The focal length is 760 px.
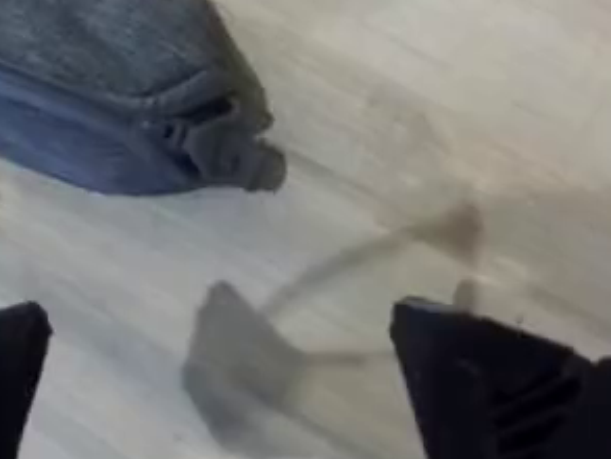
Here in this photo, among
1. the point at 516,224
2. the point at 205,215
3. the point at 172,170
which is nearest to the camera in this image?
the point at 172,170

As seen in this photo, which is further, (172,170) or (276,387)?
(276,387)

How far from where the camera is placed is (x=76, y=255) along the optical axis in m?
0.323

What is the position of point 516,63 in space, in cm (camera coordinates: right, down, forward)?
(7.4, -5.9, 28.8)

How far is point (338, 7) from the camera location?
0.978ft

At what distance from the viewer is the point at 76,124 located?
10.05 inches

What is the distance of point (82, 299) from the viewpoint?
324 millimetres

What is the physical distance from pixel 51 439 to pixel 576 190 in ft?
0.788

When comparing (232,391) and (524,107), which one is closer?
(524,107)

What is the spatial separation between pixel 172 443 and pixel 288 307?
79 millimetres

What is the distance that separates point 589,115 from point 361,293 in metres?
0.102

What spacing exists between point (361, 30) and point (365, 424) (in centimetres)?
15.3

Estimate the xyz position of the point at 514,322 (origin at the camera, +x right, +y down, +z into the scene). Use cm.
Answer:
(7.6, 3.5, 29.2)

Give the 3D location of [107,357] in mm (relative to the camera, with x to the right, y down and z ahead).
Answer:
(-86, 56, 323)

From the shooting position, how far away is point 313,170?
30.3 cm

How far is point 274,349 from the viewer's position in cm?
30.9

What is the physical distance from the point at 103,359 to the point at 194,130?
12.2cm

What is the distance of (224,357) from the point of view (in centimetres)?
31.3

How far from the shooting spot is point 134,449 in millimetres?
322

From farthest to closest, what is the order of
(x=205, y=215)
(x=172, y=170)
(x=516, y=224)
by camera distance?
(x=205, y=215)
(x=516, y=224)
(x=172, y=170)

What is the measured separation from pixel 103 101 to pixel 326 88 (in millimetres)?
91

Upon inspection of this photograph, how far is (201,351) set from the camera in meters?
0.315

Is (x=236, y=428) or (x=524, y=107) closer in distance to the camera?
(x=524, y=107)
